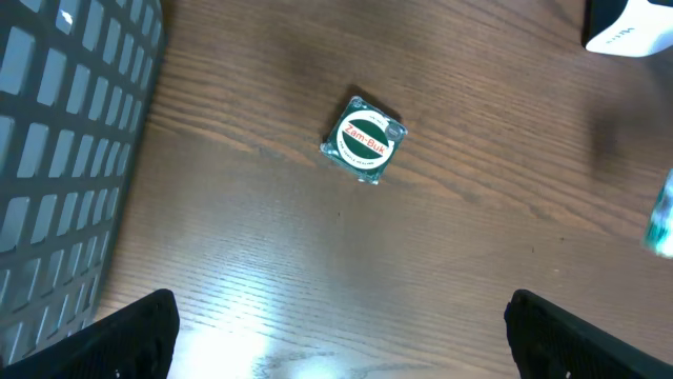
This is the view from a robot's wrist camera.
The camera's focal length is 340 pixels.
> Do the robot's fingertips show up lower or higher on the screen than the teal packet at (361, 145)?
In the picture, the robot's fingertips appear lower than the teal packet at (361, 145).
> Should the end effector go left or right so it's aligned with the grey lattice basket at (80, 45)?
To center on the grey lattice basket at (80, 45), the arm must translate left.
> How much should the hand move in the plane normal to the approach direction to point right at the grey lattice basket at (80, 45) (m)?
The in-plane displacement from the gripper axis to the grey lattice basket at (80, 45) amounts to 0.134 metres to the left and 0.062 metres up.
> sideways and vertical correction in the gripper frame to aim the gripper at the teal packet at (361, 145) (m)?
Aligning the claw with the teal packet at (361, 145) in the tool frame takes 0.021 metres to the right and 0.033 metres down.
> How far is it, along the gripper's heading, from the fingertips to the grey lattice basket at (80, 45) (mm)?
The approach-axis offset between the TCP and the grey lattice basket at (80, 45) is 120 millimetres.
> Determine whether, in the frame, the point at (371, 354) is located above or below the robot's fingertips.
The point at (371, 354) appears below the robot's fingertips in the frame.
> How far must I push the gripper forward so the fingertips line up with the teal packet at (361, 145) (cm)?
Ignoring sideways offset, the teal packet at (361, 145) is ahead of the fingertips along the approach axis by 23.8 centimetres.
